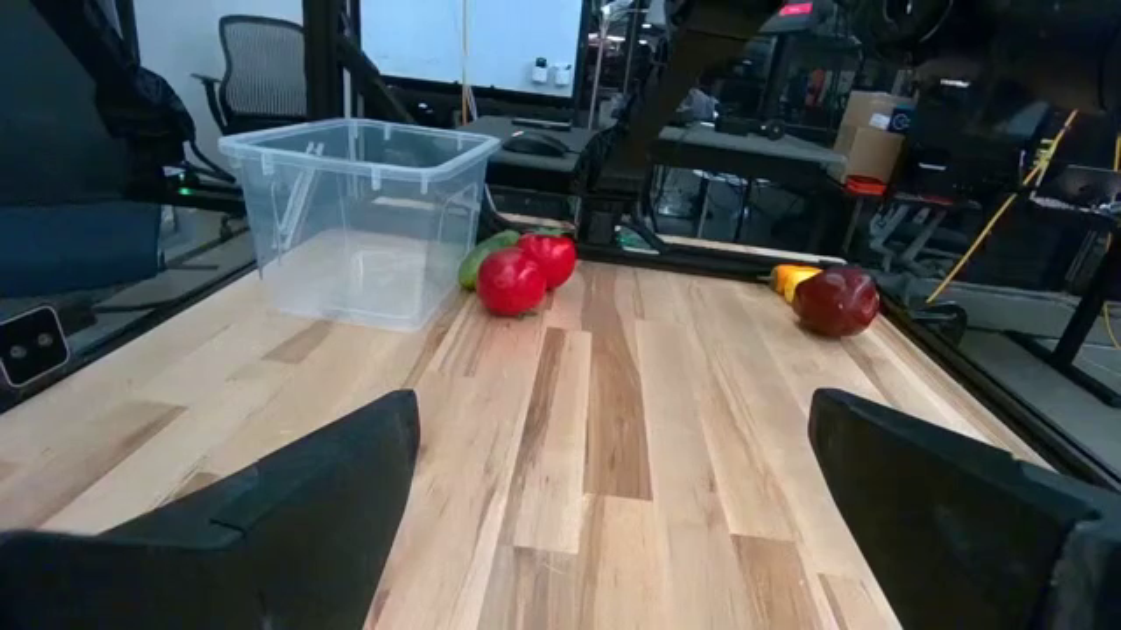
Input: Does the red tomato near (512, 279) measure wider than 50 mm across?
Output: yes
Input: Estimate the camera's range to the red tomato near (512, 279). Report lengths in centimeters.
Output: 53.8
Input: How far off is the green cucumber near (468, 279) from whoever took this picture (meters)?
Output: 0.596
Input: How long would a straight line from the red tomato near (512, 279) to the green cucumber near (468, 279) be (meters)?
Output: 0.078
